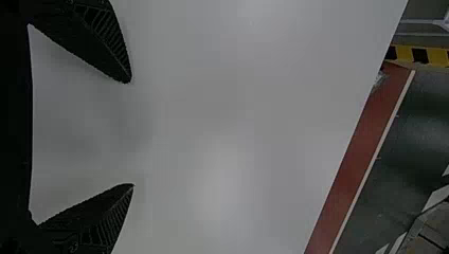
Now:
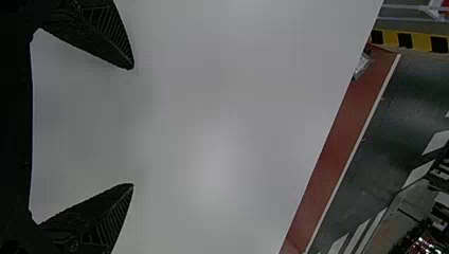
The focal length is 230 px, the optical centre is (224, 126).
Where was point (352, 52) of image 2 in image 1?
[372, 57]
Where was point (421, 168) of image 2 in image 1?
[442, 190]
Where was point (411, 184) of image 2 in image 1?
[432, 207]
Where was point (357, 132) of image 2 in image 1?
[371, 150]
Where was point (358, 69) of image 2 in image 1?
[373, 85]
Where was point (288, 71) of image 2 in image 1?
[304, 75]
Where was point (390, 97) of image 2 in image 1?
[405, 115]
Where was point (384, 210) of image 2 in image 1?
[404, 234]
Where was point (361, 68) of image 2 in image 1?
[374, 84]
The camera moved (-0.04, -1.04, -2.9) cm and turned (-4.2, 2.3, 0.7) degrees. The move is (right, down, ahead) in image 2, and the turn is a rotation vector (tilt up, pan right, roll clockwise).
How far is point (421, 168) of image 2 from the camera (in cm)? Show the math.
Same point in image 1: (442, 190)
Lens distortion: small
Corrected for the turn = (442, 190) rotated by (4.2, -2.3, -0.7) degrees = (422, 168)
Disparity in x = 422 − 421 = 1 px, too small to triangulate
Depth ≈ 594.5 cm
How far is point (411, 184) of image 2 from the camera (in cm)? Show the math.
Same point in image 1: (432, 207)
Lens distortion: small
Corrected for the turn = (432, 207) rotated by (4.2, -2.3, -0.7) degrees = (412, 184)
Disparity in x = 412 − 411 = 1 px, too small to triangulate
Depth ≈ 597.0 cm
